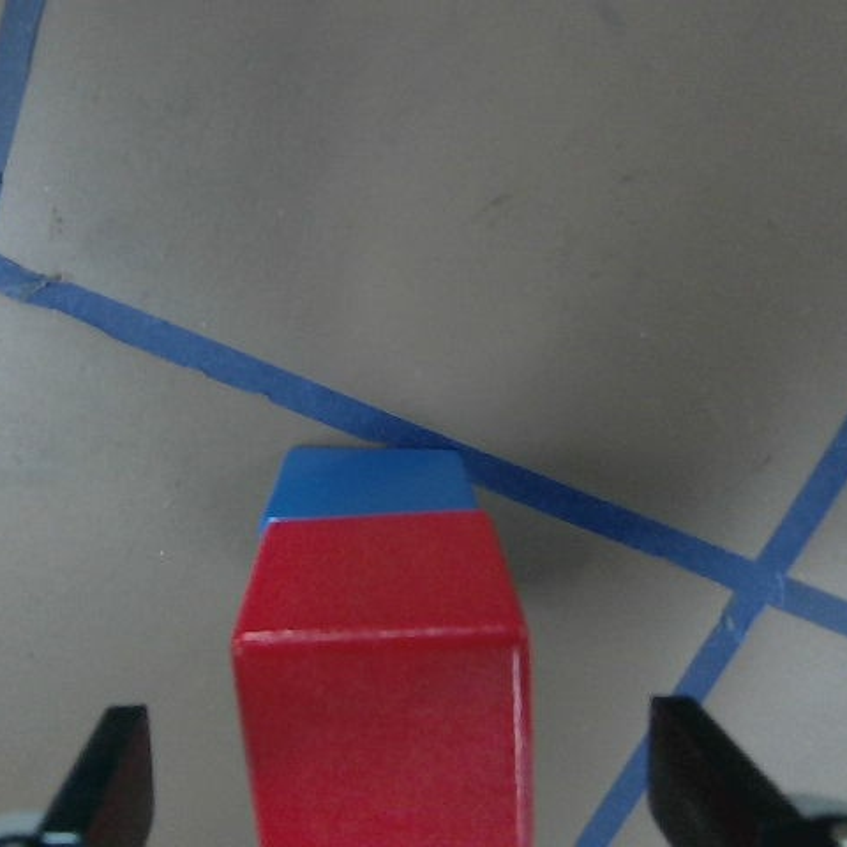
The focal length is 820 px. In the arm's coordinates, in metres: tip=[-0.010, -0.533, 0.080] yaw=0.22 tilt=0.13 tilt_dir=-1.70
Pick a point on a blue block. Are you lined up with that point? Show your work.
Blue block: pixel (323, 480)
Spot straight below the gripper: (393, 718)
Error right in the picture ≈ -0.015 m
Error up in the picture ≈ 0.033 m
Picture right, in the arm's axes = (cos(yaw), sin(yaw)) = (cos(0.22), sin(0.22)) = (0.976, 0.218)
Picture up, in the arm's axes = (-sin(yaw), cos(yaw)) = (-0.218, 0.976)
Move = error right × picture right + error up × picture up = -0.015 × (0.976, 0.218) + 0.033 × (-0.218, 0.976) = (-0.022, 0.029) m
Goal = tip + move = (-0.010, -0.533) + (-0.022, 0.029) = (-0.032, -0.504) m
Length of the move = √((-0.022)² + 0.029²) = 0.036 m
Lined up (within 0.02 m)? 0.036 ≥ 0.02, so no
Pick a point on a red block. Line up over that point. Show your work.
Red block: pixel (383, 653)
Spot straight below the gripper: (393, 718)
Error right in the picture ≈ -0.002 m
Error up in the picture ≈ 0.024 m
Picture right, in the arm's axes = (cos(yaw), sin(yaw)) = (cos(0.22), sin(0.22)) = (0.976, 0.218)
Picture up, in the arm's axes = (-sin(yaw), cos(yaw)) = (-0.218, 0.976)
Move = error right × picture right + error up × picture up = -0.002 × (0.976, 0.218) + 0.024 × (-0.218, 0.976) = (-0.007, 0.023) m
Goal = tip + move = (-0.010, -0.533) + (-0.007, 0.023) = (-0.017, -0.510) m
Length of the move = √((-0.007)² + 0.023²) = 0.024 m
Lined up before the move (within 0.02 m)? 0.024 ≥ 0.02, so no
